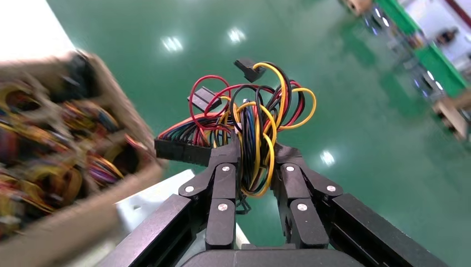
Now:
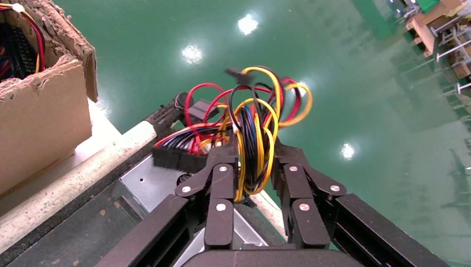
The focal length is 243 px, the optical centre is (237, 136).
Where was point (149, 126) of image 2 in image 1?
hidden
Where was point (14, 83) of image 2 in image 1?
[135, 178]
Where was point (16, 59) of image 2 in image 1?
[131, 160]
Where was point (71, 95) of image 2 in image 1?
[153, 181]
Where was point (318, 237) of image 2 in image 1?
on the gripper
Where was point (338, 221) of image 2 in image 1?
on the gripper
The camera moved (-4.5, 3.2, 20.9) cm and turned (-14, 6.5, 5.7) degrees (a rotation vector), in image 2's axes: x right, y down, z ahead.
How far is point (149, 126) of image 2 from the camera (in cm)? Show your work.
In image 1: hidden, so can't triangulate
Depth ≈ 33.8 cm
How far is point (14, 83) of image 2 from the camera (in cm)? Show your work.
In image 1: (135, 178)
Lens distortion: small
With the camera's turn undone = (135, 178) rotated by (14, -6.5, -5.7) degrees = (105, 131)
Parallax in x = 105 - 14 = 91 px
Pixels from centre = 105 - 237 = -132 px
Depth = (focal length · move right - pixels from centre · move ahead) / parallax = (243 · (-4.5) - (-132) · 20.9) / 91 = (-1093.5 - (-2758.8)) / 91 = 1665.3 / 91 = 18.3 cm
